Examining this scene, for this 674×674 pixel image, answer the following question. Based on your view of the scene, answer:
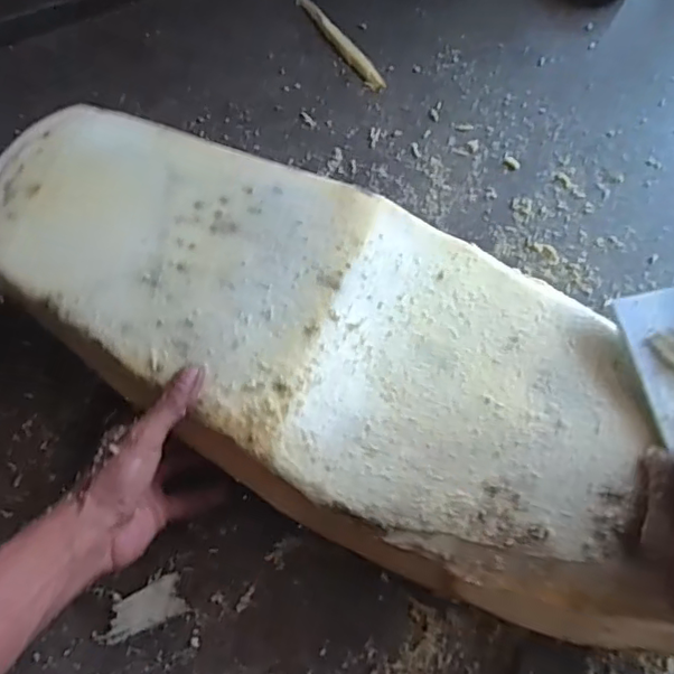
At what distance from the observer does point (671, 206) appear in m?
0.706

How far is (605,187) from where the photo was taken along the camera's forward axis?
2.324 ft

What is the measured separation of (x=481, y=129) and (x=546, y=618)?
1.594 ft

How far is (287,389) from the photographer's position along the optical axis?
0.479 meters

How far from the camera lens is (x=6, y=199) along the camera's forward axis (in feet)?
1.613

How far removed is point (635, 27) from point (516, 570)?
648mm

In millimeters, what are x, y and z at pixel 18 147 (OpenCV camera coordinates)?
(-258, -153, 507)

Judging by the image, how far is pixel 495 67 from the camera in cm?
74.8

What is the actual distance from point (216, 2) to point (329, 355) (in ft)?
1.609

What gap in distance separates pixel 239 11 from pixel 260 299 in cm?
43.5

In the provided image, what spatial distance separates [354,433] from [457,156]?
363 millimetres

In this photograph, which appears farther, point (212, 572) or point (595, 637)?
point (212, 572)

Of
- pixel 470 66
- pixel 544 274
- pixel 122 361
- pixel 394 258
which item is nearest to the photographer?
pixel 122 361

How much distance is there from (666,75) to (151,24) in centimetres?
60.2

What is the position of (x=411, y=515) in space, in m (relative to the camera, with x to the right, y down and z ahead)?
(0.053, 0.127, 0.487)

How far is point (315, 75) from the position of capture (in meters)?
0.734

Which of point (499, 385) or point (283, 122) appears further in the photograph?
point (283, 122)

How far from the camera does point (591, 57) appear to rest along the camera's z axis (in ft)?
2.488

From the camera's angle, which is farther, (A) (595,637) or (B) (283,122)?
(B) (283,122)

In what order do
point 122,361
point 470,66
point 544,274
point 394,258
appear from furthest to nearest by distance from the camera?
point 470,66, point 544,274, point 394,258, point 122,361

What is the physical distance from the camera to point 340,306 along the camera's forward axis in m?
0.507

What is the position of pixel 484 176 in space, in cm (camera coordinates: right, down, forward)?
(15.8, -17.4, 70.6)

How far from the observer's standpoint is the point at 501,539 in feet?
1.587
